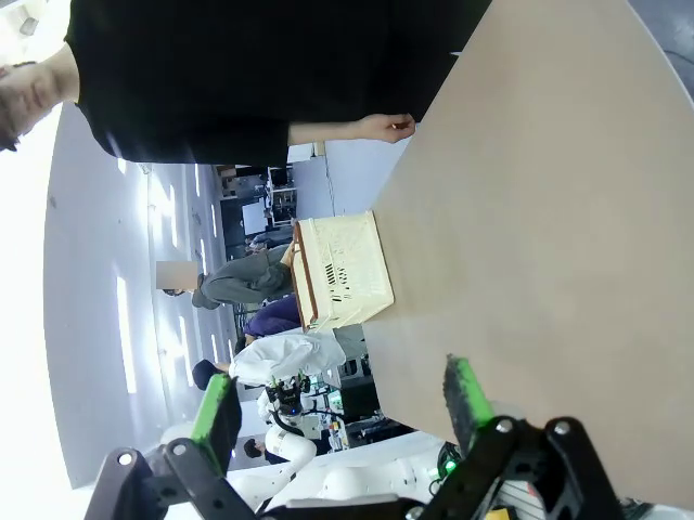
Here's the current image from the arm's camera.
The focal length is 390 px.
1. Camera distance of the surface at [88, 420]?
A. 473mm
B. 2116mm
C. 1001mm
B
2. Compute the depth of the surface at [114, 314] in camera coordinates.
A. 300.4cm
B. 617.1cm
A
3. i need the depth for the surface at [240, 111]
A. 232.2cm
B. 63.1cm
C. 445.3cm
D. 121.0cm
B
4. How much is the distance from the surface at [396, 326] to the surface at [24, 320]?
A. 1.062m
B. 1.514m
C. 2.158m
C
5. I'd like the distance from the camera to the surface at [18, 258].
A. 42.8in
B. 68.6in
B
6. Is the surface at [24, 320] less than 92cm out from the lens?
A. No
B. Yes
A
